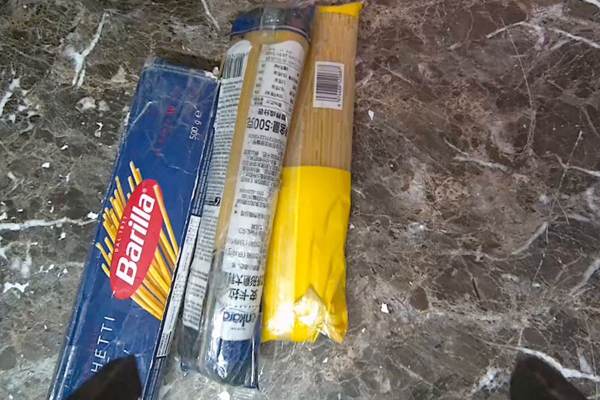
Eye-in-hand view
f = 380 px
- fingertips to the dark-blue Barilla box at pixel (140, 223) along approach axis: 17 cm
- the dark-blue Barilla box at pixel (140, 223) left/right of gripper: left
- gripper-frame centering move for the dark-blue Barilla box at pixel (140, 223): left: 13 cm; down: 8 cm
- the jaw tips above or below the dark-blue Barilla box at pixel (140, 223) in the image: below
